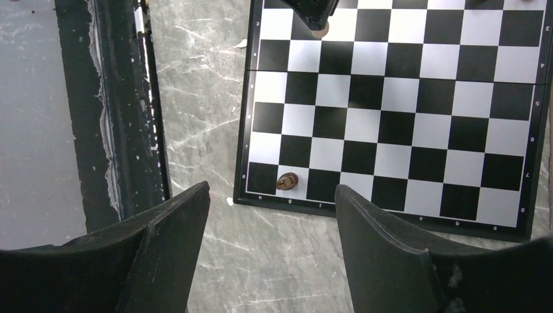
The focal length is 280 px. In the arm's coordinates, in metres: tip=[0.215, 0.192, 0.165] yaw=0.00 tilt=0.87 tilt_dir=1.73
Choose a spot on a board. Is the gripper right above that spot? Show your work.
Board: at (394, 107)
Where the gripper would land: (303, 171)
Gap right in the image ~ 0.088 m
Gap up in the image ~ 0.061 m
Image right, in the arm's axes = (cos(yaw), sin(yaw)) = (cos(0.00), sin(0.00)) = (1.000, 0.000)
Image up, in the arm's axes = (-sin(yaw), cos(yaw)) = (0.000, 1.000)
Move = gap right * image right + gap up * image up = 0.088 * (1.000, 0.000) + 0.061 * (0.000, 1.000) = (0.088, 0.061) m
Target = tip + move = (0.215, 0.192) + (0.088, 0.061) = (0.303, 0.253) m
Length of the move = sqrt(0.088**2 + 0.061**2) = 0.107 m
Lined up (within 0.02 m)? 0.107 >= 0.02, so no
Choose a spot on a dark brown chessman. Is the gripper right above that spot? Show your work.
Dark brown chessman: at (289, 179)
Where the gripper would land: (303, 171)
Gap right in the image ~ -0.009 m
Gap up in the image ~ -0.005 m
Image right, in the arm's axes = (cos(yaw), sin(yaw)) = (cos(0.00), sin(0.00)) = (1.000, 0.000)
Image up, in the arm's axes = (-sin(yaw), cos(yaw)) = (0.000, 1.000)
Move = gap right * image right + gap up * image up = -0.009 * (1.000, 0.000) + (-0.005) * (0.000, 1.000) = (-0.009, -0.005) m
Target = tip + move = (0.215, 0.192) + (-0.009, -0.005) = (0.206, 0.187) m
Length of the move = sqrt((-0.009)**2 + (-0.005)**2) = 0.010 m
Lined up (within 0.02 m)? 0.010 < 0.02, so yes
